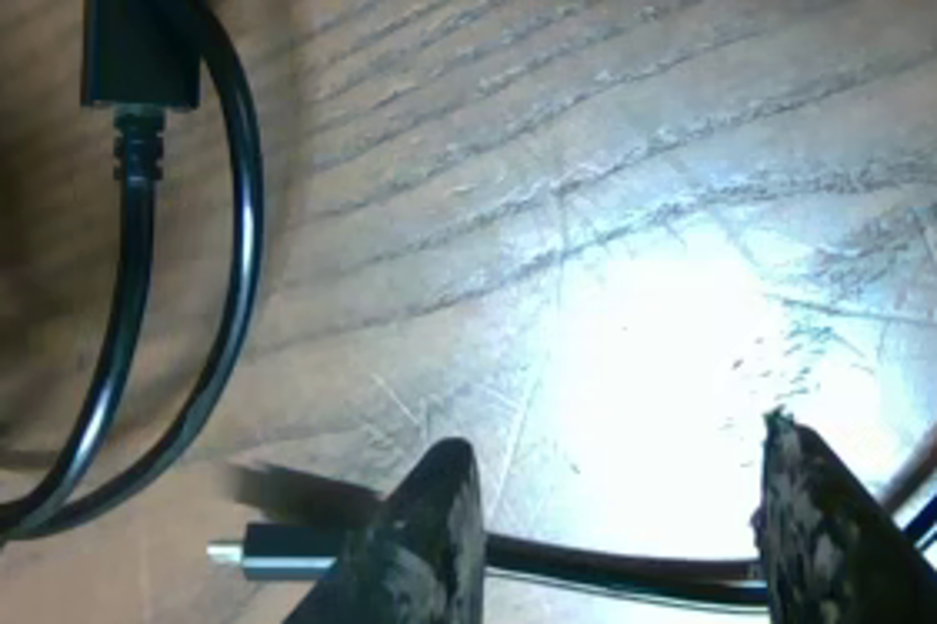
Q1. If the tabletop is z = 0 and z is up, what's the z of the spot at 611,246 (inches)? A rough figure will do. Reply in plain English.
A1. It's 0 in up.

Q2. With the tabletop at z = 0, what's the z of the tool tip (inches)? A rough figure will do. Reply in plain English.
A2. I'd estimate 3 in.

